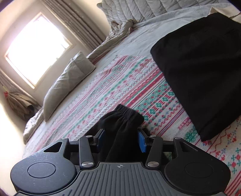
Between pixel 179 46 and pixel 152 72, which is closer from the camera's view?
pixel 179 46

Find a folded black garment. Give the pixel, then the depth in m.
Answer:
(203, 68), 0.145 m

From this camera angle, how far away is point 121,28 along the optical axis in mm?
1005

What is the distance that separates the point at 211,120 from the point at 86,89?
0.600m

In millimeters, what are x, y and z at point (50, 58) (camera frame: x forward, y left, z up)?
(2026, 1612, 1028)

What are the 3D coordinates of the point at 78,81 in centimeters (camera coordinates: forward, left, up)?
(81.0, 33.7, 17.7)

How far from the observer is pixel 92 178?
0.046 m

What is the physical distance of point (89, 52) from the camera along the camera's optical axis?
2.104 metres

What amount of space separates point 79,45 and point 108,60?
74.12 inches

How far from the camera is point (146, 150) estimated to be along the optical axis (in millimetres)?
87

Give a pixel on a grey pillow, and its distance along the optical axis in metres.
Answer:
(68,84), 0.812 metres

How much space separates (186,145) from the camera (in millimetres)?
73

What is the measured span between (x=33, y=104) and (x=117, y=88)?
2435mm

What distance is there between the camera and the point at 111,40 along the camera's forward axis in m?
0.975

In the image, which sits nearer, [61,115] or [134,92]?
[134,92]

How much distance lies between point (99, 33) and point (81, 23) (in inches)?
18.72

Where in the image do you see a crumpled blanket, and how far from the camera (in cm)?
(114,37), 97.1 cm

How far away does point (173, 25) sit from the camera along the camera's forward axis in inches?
17.75

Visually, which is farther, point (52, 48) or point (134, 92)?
point (52, 48)

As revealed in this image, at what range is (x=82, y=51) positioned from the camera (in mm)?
2149
